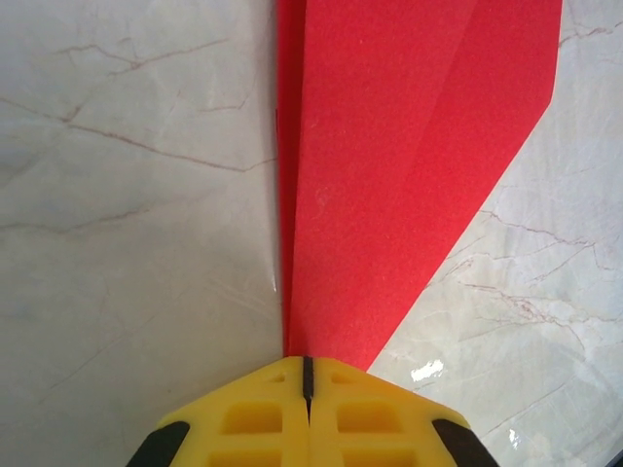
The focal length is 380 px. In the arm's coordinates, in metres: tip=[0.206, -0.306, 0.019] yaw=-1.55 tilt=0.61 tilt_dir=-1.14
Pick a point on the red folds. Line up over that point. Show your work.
Red folds: at (389, 195)
Going straight down, the gripper lands at: (301, 372)
Error right in the image ≈ 0.023 m
Error up in the image ≈ 0.044 m
Image right, in the arm's axes = (cos(yaw), sin(yaw)) = (cos(-1.55), sin(-1.55)) = (0.021, -1.000)
Image up, in the arm's axes = (-sin(yaw), cos(yaw)) = (1.000, 0.021)
Move = error right × image right + error up × image up = 0.023 × (0.021, -1.000) + 0.044 × (1.000, 0.021) = (0.044, -0.022) m
Target = tip + move = (0.206, -0.306) + (0.044, -0.022) = (0.250, -0.328) m
Length of the move = √(0.044² + (-0.022)²) = 0.049 m
Lined up before moving (within 0.02 m)? 0.049 ≥ 0.02, so no
